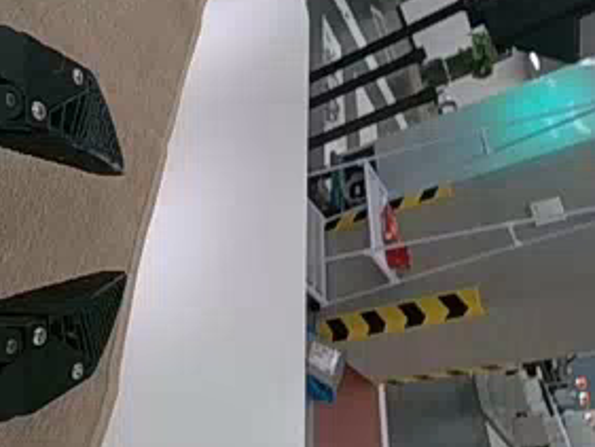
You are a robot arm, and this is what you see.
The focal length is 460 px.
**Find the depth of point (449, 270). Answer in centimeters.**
211.5 centimeters from the camera.

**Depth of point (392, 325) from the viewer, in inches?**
I'd estimate 85.7 inches.

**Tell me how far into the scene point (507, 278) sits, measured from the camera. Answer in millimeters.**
About 1979 millimeters from the camera.

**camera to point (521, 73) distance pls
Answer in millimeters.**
9104 millimeters from the camera.

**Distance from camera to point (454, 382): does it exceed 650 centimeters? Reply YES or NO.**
NO

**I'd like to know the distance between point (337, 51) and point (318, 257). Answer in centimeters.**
My estimate is 286.1 centimeters.

